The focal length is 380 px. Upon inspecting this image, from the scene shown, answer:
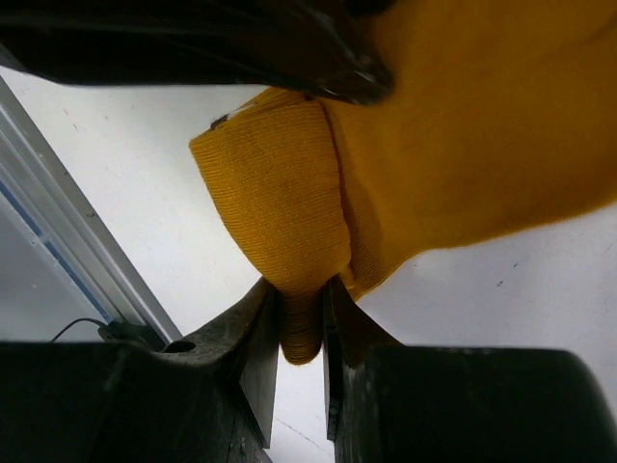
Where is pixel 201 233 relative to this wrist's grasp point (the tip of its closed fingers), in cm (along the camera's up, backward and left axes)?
(1.6, -4.6, 5.4)

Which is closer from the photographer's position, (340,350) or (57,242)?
(340,350)

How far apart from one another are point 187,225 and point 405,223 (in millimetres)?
118

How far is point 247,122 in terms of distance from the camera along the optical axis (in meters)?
0.11

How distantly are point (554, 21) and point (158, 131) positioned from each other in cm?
14.7

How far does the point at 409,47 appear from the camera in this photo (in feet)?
0.32

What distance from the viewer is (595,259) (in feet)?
0.38

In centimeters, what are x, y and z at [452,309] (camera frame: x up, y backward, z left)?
(-3.2, -15.3, -5.5)

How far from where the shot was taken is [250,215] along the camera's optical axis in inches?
4.39

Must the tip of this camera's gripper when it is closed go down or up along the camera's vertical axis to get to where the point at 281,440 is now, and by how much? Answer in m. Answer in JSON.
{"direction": "down", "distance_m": 0.158}

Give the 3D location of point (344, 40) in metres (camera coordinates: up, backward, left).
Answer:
(0.037, -0.073, -0.005)

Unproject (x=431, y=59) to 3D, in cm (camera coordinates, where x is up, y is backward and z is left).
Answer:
(4.4, -9.7, -3.0)

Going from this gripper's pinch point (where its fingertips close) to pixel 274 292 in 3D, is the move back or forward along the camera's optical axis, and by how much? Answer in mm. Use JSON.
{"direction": "back", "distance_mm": 30}

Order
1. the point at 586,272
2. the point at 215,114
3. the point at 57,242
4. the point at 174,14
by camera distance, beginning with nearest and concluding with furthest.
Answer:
1. the point at 174,14
2. the point at 586,272
3. the point at 215,114
4. the point at 57,242

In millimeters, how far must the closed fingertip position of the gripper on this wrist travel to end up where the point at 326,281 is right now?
25

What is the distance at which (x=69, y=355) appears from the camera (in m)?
0.03

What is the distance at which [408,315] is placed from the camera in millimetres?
166

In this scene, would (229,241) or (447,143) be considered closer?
(447,143)

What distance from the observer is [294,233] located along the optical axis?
0.11 metres

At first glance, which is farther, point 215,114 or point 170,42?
point 215,114

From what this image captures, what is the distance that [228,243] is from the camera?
0.626 ft

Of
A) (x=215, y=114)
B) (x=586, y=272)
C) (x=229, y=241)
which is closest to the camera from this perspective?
(x=586, y=272)

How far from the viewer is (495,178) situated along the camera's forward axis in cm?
10.9

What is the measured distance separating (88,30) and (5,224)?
11.23 inches

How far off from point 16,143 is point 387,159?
22.1 centimetres

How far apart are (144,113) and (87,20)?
10.5 cm
